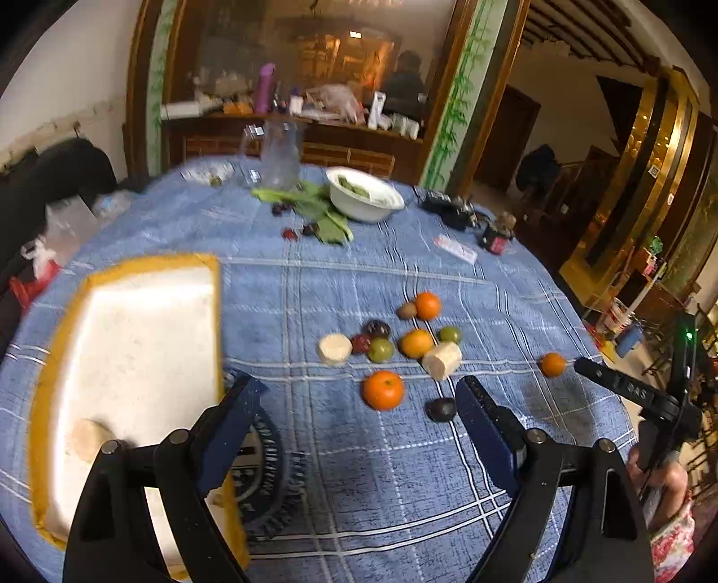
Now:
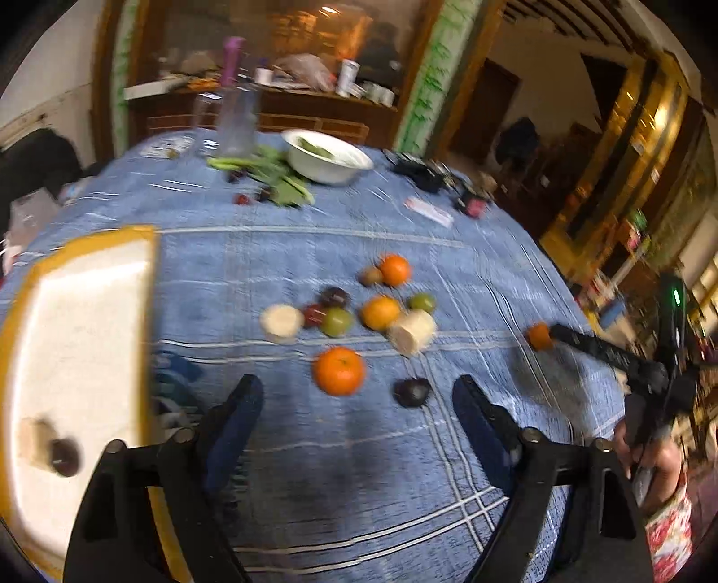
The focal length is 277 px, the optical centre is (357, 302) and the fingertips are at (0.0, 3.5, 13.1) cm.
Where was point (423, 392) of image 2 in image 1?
[450, 409]
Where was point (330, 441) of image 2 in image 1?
[374, 447]
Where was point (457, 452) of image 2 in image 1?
[476, 460]
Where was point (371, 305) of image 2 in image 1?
[408, 336]
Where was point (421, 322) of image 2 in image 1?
[450, 351]
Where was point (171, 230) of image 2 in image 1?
[228, 260]
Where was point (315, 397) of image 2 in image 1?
[362, 411]
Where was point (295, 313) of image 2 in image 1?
[344, 341]
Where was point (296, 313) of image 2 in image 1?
[346, 341]
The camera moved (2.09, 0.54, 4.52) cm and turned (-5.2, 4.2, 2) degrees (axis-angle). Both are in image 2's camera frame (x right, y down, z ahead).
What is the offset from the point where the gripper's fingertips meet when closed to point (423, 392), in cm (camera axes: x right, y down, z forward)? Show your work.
In image 1: (450, 409)
Lens distortion: too large to triangulate
Depth by eye: about 19.7 cm
Right of the camera: about 5.0 cm
Down from the camera: about 6.8 cm
From the fingertips = (right, down, depth) - fingertips = (5.0, 6.8, 19.7) - (0.0, 3.5, 13.1) = (5.0, 3.3, 6.6) cm
Is that point where the fingertips would close? no
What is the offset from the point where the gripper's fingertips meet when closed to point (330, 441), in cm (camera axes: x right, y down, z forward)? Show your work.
In image 1: (374, 447)
Lens distortion: too large to triangulate
Depth by eye: about 17.2 cm
Right of the camera: about -1.9 cm
Down from the camera: about 9.6 cm
From the fingertips = (right, down, depth) - fingertips = (-1.9, 9.6, 17.2) - (0.0, 3.5, 13.1) = (-1.9, 6.1, 4.1) cm
Is that point where the fingertips would close? no
